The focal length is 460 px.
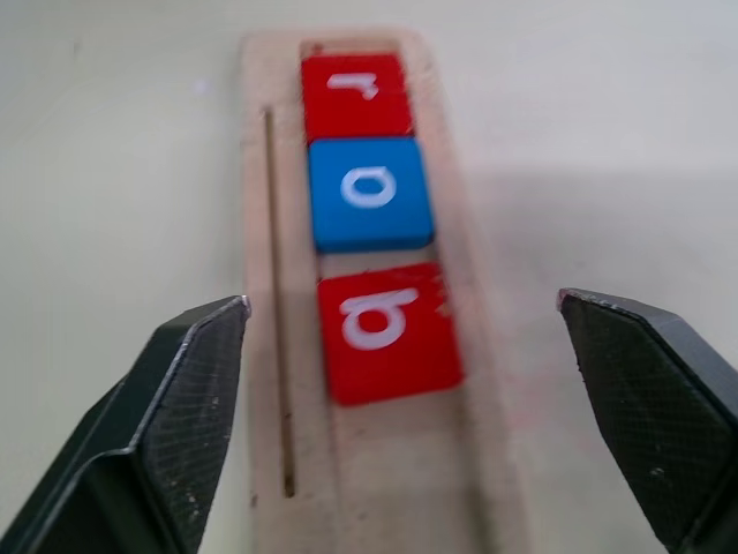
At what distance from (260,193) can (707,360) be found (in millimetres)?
108

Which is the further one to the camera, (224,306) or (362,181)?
(362,181)

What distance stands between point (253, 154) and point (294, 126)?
0.015 metres

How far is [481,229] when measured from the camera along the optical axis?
0.127m

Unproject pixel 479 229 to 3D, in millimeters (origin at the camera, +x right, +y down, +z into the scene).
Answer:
(33, -13, 127)

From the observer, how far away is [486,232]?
0.417ft

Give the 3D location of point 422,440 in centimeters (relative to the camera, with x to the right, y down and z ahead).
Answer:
(1.4, 3.9, 10.6)

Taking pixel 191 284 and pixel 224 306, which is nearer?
pixel 224 306

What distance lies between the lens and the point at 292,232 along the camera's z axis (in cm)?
12.4

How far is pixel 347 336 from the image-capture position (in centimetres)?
10.9

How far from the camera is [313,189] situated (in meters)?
0.124

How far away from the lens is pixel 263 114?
139 millimetres

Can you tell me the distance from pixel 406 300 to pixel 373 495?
1.79 inches

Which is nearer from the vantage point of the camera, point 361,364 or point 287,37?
point 361,364

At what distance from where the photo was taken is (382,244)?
121 millimetres

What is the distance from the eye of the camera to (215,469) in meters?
0.076

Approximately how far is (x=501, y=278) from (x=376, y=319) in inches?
1.45

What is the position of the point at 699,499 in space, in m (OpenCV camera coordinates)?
(0.047, 0.031, 0.062)

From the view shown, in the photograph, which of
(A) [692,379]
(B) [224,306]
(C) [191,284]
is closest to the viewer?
(A) [692,379]

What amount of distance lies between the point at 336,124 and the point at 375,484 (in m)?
0.096

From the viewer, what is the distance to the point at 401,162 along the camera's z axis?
12.9 centimetres

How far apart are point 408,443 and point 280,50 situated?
127mm

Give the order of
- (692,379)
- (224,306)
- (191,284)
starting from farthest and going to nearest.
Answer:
(191,284) > (224,306) > (692,379)
